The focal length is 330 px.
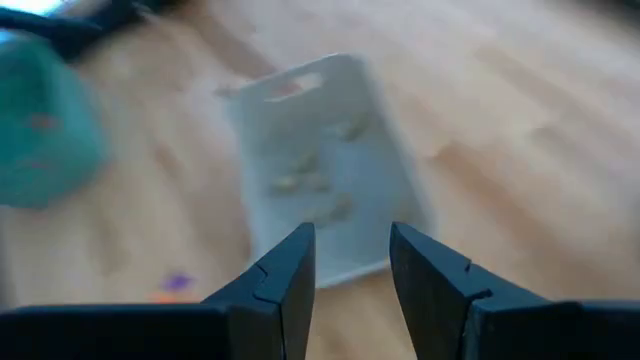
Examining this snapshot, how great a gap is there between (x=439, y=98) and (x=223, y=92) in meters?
0.265

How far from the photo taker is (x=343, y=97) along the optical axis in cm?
34.2

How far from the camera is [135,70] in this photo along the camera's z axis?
18.17 inches

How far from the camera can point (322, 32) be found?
432 millimetres

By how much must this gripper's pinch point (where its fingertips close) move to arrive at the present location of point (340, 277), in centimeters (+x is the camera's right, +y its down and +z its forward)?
(0.0, 5.5, 13.7)

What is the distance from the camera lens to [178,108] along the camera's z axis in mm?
419

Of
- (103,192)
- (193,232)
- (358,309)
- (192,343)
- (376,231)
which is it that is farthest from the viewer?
(103,192)

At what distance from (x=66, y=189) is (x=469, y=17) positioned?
537 mm

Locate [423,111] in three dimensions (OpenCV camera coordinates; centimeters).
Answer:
(10.7, -7.6, 35.8)

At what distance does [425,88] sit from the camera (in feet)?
1.213

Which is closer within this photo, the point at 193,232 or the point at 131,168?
the point at 193,232

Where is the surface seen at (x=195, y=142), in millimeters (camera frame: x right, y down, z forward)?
(-158, -45, 392)

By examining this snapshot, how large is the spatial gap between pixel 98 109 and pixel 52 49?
14.0 cm

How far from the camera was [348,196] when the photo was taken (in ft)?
1.083

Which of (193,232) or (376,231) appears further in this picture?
(193,232)

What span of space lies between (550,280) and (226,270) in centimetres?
29.3

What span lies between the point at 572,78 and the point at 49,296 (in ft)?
1.980

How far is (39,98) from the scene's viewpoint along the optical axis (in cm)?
46.1

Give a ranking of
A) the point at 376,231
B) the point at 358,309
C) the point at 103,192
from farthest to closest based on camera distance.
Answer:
1. the point at 103,192
2. the point at 376,231
3. the point at 358,309

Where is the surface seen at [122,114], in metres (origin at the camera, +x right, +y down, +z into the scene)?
(-0.273, -0.088, 0.431)

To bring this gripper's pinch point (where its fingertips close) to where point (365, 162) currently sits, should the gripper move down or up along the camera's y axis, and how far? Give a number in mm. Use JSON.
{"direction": "up", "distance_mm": 37}

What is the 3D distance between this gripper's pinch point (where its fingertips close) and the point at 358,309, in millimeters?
204

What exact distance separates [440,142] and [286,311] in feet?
1.025

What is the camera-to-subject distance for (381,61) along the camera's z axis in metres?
0.396

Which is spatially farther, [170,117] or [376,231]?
[170,117]

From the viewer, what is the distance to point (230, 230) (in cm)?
33.8

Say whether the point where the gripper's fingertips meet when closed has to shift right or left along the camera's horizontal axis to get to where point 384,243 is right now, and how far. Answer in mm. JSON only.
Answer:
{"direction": "right", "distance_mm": 44}
